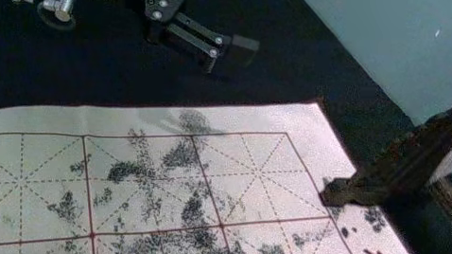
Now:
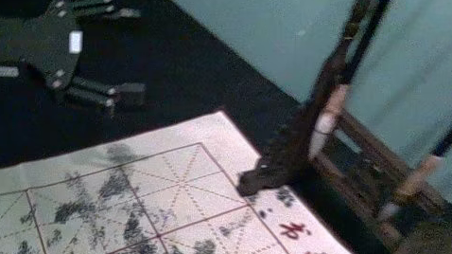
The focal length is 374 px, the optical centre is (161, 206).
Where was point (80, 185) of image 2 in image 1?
[144, 146]
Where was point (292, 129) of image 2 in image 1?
[419, 141]
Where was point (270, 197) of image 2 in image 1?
[357, 215]
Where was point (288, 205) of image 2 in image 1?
[377, 229]
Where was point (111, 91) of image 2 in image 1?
[218, 40]
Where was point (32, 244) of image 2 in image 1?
[77, 197]
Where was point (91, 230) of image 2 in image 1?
[146, 199]
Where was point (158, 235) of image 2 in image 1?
[221, 225]
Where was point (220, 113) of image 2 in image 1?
[315, 105]
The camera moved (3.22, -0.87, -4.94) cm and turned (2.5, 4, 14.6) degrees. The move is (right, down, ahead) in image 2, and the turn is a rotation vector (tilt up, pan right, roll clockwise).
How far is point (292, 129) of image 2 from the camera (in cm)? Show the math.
Same point in image 1: (419, 141)
Lens distortion: small
Without the rotation = (419, 141) rotated by (-2.5, -4, -14.6) degrees = (359, 104)
Parallax in x = 359 − 292 = 67 px
Pixels from centre = 359 − 161 = 198 px
Depth = (focal length × move right − pixels from centre × move ahead) / parallax = (374 × 3.22 − 198 × (-4.94)) / 67 = (1204.28 − (-978.12)) / 67 = 2182.4 / 67 = 32.6 cm
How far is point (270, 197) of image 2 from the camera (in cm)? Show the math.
Same point in image 1: (357, 215)
Lens distortion: small
Without the rotation = (357, 215) rotated by (-2.5, -4, -14.6) degrees = (323, 186)
Parallax in x = 323 − 270 = 53 px
Pixels from centre = 323 − 161 = 162 px
Depth = (focal length × move right − pixels from centre × move ahead) / parallax = (374 × 3.22 − 162 × (-4.94)) / 53 = (1204.28 − (-800.28)) / 53 = 2004.56 / 53 = 37.8 cm
